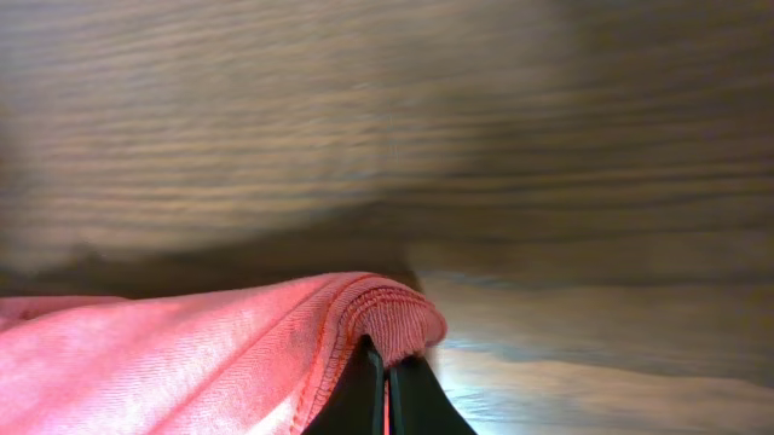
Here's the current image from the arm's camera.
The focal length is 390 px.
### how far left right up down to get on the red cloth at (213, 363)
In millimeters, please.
left 66 mm and down 43 mm

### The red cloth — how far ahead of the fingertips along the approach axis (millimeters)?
roughly 41 mm

